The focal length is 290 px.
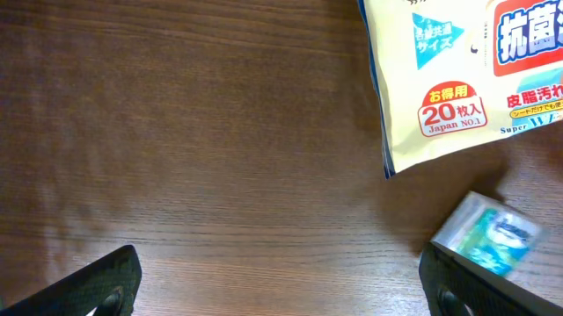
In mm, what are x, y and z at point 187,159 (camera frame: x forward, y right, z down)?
(218, -72, 1)

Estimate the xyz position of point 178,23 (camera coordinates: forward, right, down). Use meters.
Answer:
(0.191, -0.070, -0.091)

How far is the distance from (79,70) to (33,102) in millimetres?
44

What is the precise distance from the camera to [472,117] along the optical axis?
0.181 meters

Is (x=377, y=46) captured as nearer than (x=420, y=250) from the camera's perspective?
Yes

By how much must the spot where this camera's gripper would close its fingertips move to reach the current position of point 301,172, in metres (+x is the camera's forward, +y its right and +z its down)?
(0.125, 0.015, -0.023)

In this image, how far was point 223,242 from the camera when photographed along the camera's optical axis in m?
0.238

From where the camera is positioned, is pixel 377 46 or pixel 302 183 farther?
pixel 302 183

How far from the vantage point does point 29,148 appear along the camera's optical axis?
0.707 feet

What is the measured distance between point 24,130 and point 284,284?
0.782 feet

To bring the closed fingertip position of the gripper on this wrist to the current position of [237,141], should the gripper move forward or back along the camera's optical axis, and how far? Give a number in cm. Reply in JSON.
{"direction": "forward", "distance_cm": 11.9}

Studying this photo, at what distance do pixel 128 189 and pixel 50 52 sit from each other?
11.0 cm

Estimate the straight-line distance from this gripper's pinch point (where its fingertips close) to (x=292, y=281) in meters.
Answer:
0.170

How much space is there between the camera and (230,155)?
0.217 metres

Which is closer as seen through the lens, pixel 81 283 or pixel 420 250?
pixel 81 283

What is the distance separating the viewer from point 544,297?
0.252 metres

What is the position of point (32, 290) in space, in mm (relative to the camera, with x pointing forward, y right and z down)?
(251, -222, 118)

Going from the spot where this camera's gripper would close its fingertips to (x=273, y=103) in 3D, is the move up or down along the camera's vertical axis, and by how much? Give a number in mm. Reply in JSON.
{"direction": "up", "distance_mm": 74}

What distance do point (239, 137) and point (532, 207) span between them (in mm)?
241

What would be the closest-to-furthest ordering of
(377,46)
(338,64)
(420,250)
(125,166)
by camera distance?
(377,46)
(338,64)
(125,166)
(420,250)

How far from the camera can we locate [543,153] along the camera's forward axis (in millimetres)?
216

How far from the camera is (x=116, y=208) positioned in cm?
22.9

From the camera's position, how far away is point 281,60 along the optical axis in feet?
0.649

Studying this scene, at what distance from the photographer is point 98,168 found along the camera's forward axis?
0.220m

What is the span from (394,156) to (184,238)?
17.7 cm

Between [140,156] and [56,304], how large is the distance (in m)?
0.170

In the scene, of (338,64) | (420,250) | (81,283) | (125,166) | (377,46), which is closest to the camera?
(81,283)
